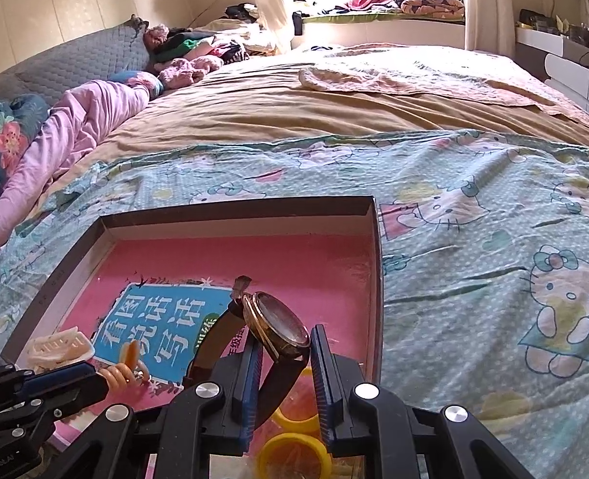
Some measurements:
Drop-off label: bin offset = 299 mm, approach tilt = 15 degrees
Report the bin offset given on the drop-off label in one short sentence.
The bin offset is 299 mm.
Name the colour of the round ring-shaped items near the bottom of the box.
Yellow.
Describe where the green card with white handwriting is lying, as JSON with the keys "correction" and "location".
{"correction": "The card with white handwriting is blue, not green.", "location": "inside the box, on its pink base"}
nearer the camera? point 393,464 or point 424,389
point 393,464
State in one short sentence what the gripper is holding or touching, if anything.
The gripper is holding a wristwatch with a dark strap.
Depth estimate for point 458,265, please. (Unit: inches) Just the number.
7.8
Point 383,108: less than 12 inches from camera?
No.
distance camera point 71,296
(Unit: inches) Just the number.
9.7
